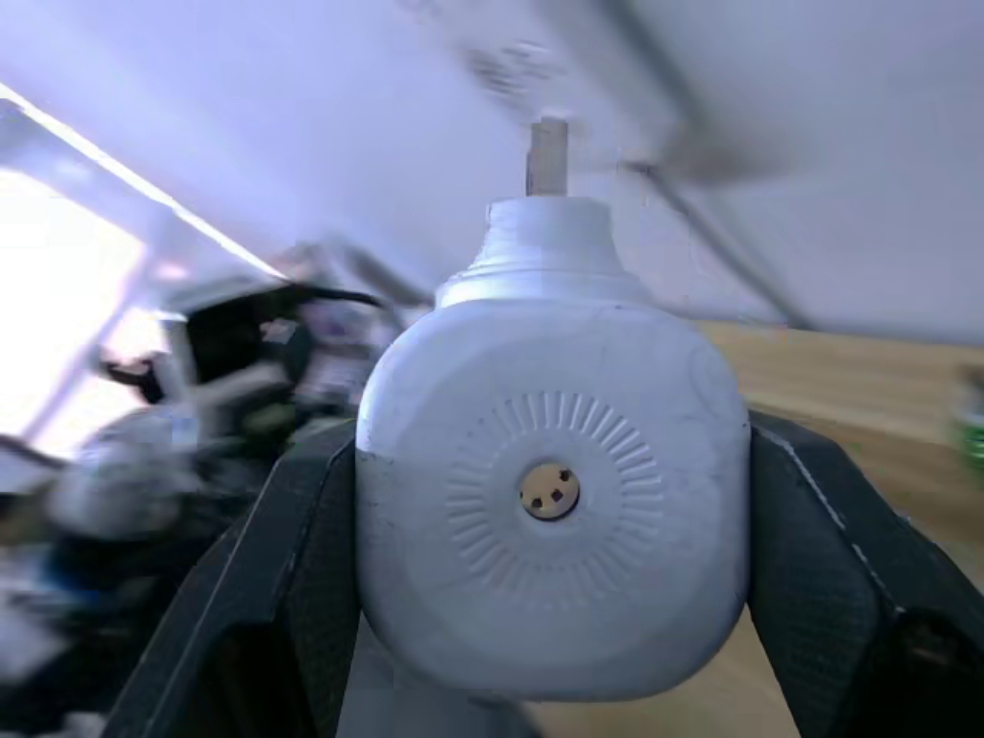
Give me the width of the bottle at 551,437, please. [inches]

2.1

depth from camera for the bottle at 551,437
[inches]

3.2

